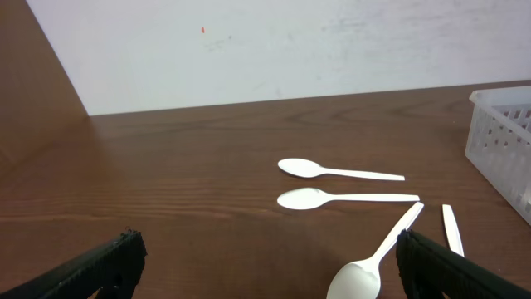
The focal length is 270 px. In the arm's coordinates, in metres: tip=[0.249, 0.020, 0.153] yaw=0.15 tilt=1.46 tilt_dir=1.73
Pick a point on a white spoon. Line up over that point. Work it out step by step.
White spoon: pixel (299, 167)
Spot straight below the gripper: below the picture
Gap right in the picture ~ 0.031 m
Gap up in the picture ~ 0.249 m
Picture right, in the arm's axes = (cos(yaw), sin(yaw)) = (cos(0.15), sin(0.15)) = (0.989, 0.149)
Picture up, in the arm's axes = (-sin(yaw), cos(yaw)) = (-0.149, 0.989)
Move = gap right * picture right + gap up * picture up = 0.031 * (0.989, 0.149) + 0.249 * (-0.149, 0.989) = (-0.006, 0.251) m
Target = tip + move = (0.249, 0.020) + (-0.006, 0.251) = (0.243, 0.271) m
Distance to move = sqrt((-0.006)**2 + 0.251**2) = 0.251 m
Lined up before moving (within 0.02 m)? 0.251 >= 0.02, so no
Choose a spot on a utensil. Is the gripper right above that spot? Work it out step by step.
Utensil: pixel (357, 283)
Spot straight below the gripper: below the picture
Gap right in the picture ~ 0.064 m
Gap up in the picture ~ 0.077 m
Picture right, in the arm's axes = (cos(yaw), sin(yaw)) = (cos(0.15), sin(0.15)) = (0.989, 0.149)
Picture up, in the arm's axes = (-sin(yaw), cos(yaw)) = (-0.149, 0.989)
Move = gap right * picture right + gap up * picture up = 0.064 * (0.989, 0.149) + 0.077 * (-0.149, 0.989) = (0.052, 0.086) m
Target = tip + move = (0.249, 0.020) + (0.052, 0.086) = (0.301, 0.106) m
Distance to move = sqrt(0.052**2 + 0.086**2) = 0.100 m
Lined up (within 0.02 m)? 0.100 >= 0.02, so no
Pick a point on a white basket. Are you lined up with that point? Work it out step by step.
White basket: pixel (499, 144)
Spot straight below the gripper: below the picture
Gap right in the picture ~ 0.249 m
Gap up in the picture ~ 0.192 m
Picture right, in the arm's axes = (cos(yaw), sin(yaw)) = (cos(0.15), sin(0.15)) = (0.989, 0.149)
Picture up, in the arm's axes = (-sin(yaw), cos(yaw)) = (-0.149, 0.989)
Move = gap right * picture right + gap up * picture up = 0.249 * (0.989, 0.149) + 0.192 * (-0.149, 0.989) = (0.218, 0.227) m
Target = tip + move = (0.249, 0.020) + (0.218, 0.227) = (0.467, 0.247) m
Distance to move = sqrt(0.218**2 + 0.227**2) = 0.315 m
Lined up (within 0.02 m)? 0.315 >= 0.02, so no
